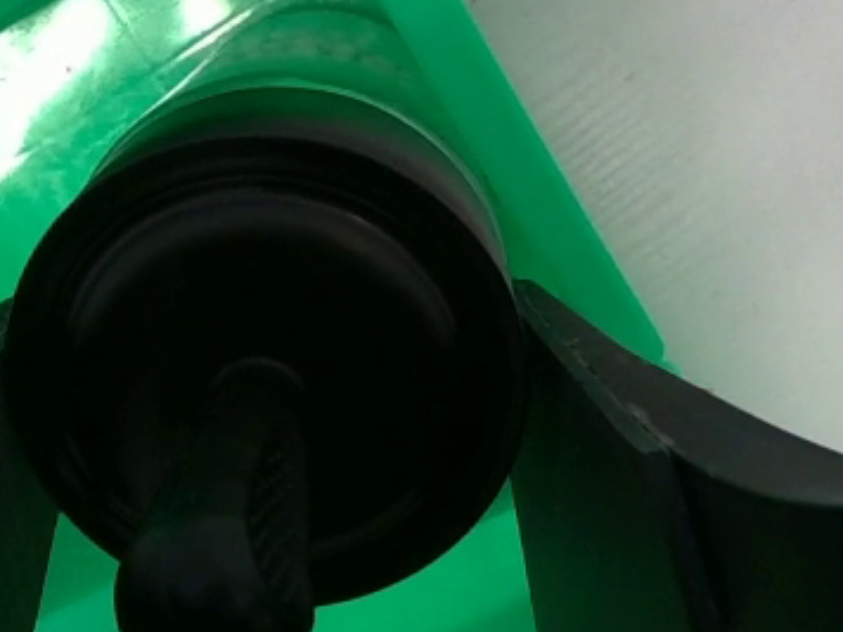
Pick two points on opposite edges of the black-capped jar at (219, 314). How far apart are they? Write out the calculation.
Real size: about 6.0 cm
Endpoints: (106, 165), (416, 572)
Size in pixels = sqrt((416 - 106)^2 + (572 - 165)^2) = 512 px
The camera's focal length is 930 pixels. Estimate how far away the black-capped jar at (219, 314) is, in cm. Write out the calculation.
Depth = focal length * real size / size in pixels = 930 * 6.0 / 512 = 10.9 cm
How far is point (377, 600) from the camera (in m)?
0.250
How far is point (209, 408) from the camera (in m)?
0.096
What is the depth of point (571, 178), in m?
0.216
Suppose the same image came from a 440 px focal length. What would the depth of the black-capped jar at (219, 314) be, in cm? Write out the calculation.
Depth = focal length * real size / size in pixels = 440 * 6.0 / 512 = 5.2 cm
